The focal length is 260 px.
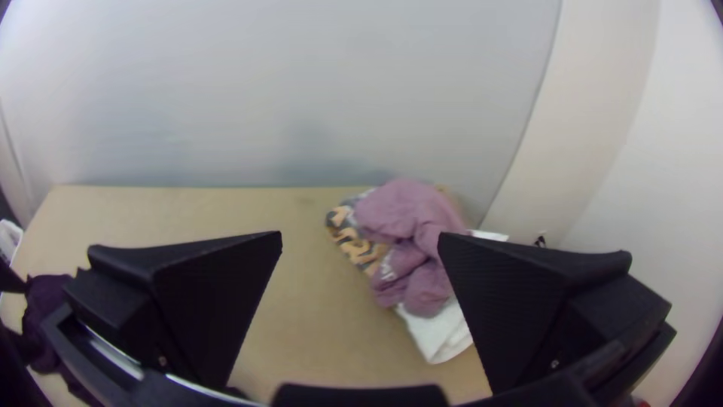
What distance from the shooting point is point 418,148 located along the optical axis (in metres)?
0.597

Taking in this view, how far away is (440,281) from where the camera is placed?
26.2 centimetres

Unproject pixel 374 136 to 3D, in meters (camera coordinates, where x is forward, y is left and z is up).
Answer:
(0.554, -0.027, 0.079)

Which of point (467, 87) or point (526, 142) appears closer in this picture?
point (467, 87)

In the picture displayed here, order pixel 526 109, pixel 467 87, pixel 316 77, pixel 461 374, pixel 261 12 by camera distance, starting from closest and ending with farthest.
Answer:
pixel 461 374 < pixel 261 12 < pixel 316 77 < pixel 467 87 < pixel 526 109

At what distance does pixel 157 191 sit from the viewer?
1.462ft

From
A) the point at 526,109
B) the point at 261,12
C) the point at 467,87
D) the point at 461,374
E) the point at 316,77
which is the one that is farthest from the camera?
the point at 526,109

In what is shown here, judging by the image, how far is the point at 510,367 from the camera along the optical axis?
1.97 inches

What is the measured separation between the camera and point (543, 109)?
23.29 inches

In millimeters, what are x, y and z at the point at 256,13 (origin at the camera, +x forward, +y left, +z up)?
(358, 183, 274)

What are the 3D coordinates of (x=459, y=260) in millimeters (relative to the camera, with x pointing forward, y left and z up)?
(90, -37, -33)

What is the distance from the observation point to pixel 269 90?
0.447m

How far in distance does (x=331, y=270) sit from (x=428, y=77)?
41.1 cm

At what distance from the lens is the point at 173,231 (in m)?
0.376

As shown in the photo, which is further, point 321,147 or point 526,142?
point 526,142

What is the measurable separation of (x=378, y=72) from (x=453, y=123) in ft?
0.741

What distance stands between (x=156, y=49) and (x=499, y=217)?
1.105 meters

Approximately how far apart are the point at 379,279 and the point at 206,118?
1.426 ft

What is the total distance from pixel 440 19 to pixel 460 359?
1.896ft

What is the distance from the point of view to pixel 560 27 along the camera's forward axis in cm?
44.6

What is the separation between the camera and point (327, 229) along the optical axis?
413 mm

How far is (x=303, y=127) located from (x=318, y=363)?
418mm

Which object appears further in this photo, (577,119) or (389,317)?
(577,119)
